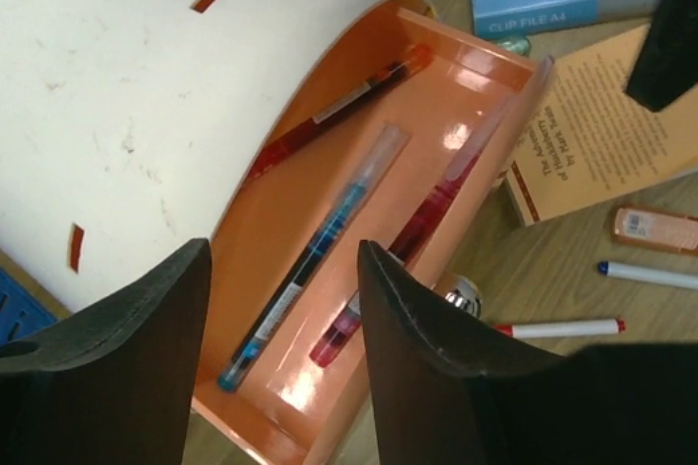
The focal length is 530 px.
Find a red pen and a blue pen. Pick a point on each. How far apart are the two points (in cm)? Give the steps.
Red pen: at (292, 141), depth ≈ 24.6 cm
Blue pen: at (390, 141), depth ≈ 23.2 cm
Gap across the image ≈ 4.4 cm
Depth gap = 24.6 - 23.2 = 1.4 cm
Total distance = sqrt(gap across the image^2 + depth gap^2) = sqrt(4.4^2 + 1.4^2) = 4.6 cm
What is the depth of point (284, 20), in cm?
19.3
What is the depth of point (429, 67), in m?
0.24
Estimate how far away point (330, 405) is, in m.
0.23
